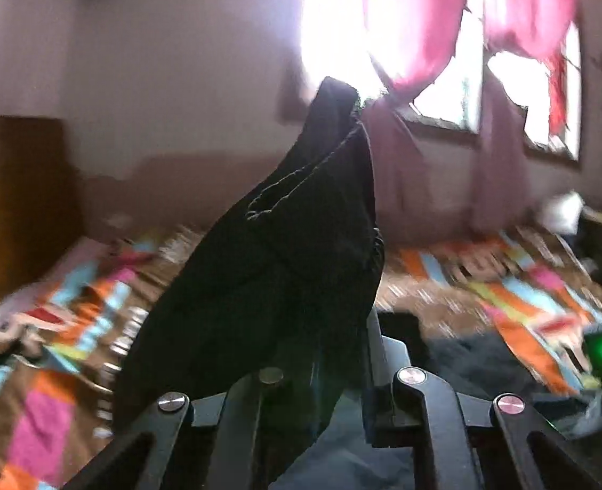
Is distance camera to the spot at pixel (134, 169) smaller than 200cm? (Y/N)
Y

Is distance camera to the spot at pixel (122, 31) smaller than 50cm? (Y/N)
N

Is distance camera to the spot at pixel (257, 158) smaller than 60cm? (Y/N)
N

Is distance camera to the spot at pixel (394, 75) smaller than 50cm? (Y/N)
N

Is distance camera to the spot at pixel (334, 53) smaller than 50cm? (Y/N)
N

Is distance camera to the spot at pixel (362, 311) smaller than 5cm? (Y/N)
N

